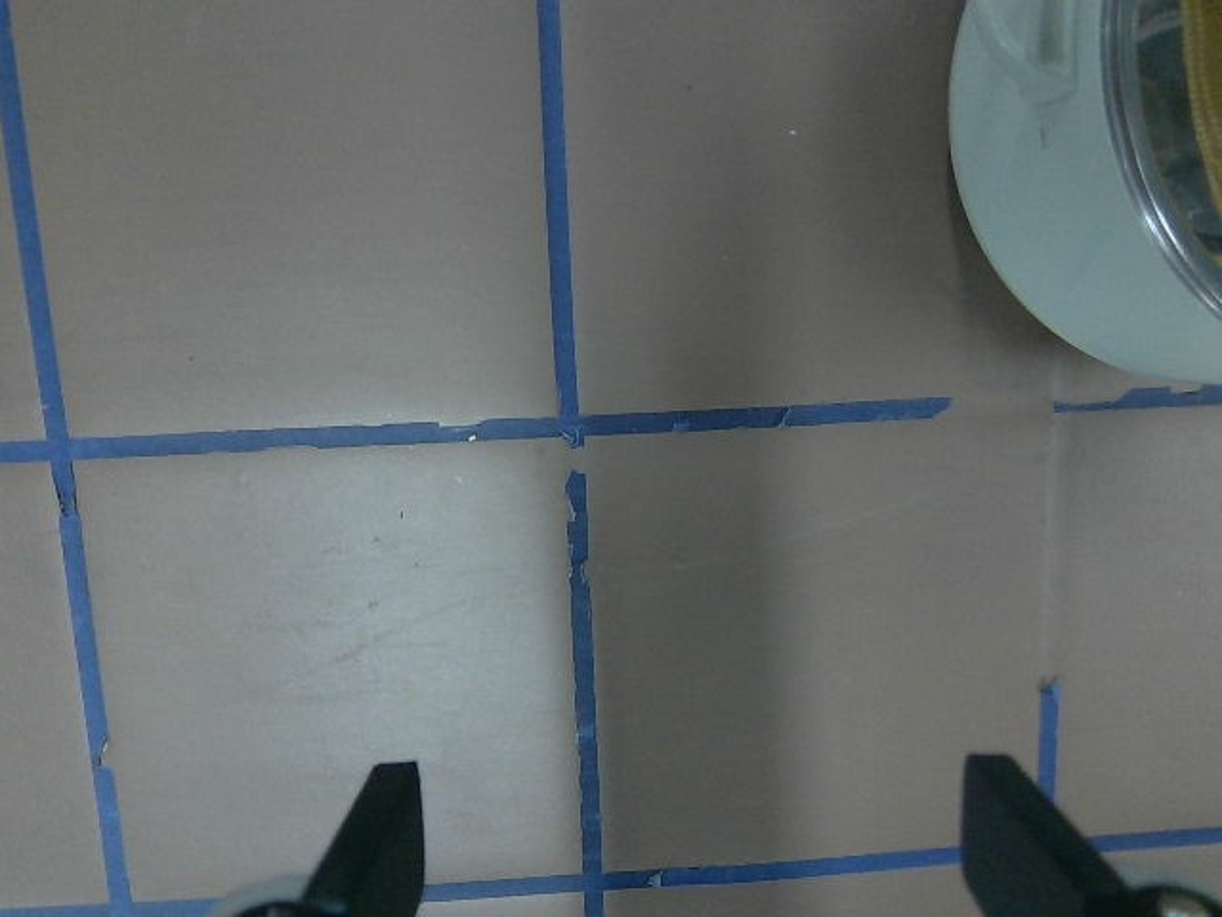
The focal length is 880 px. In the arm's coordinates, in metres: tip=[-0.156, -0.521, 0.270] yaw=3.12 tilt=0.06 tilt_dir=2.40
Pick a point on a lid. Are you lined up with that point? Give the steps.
Lid: pixel (1177, 119)
Going straight down, the gripper lands at: (616, 499)
Error right in the picture ≈ 0.179 m
Error up in the picture ≈ 0.148 m
Picture right, in the arm's axes = (cos(yaw), sin(yaw)) = (cos(3.12), sin(3.12)) = (-1.000, 0.022)
Picture up, in the arm's axes = (-sin(yaw), cos(yaw)) = (-0.022, -1.000)
Move = error right × picture right + error up × picture up = 0.179 × (-1.000, 0.022) + 0.148 × (-0.022, -1.000) = (-0.182, -0.144) m
Target = tip + move = (-0.156, -0.521) + (-0.182, -0.144) = (-0.338, -0.665) m
Length of the move = √((-0.182)² + (-0.144)²) = 0.232 m
Lined up (within 0.02 m)? 0.232 ≥ 0.02, so no
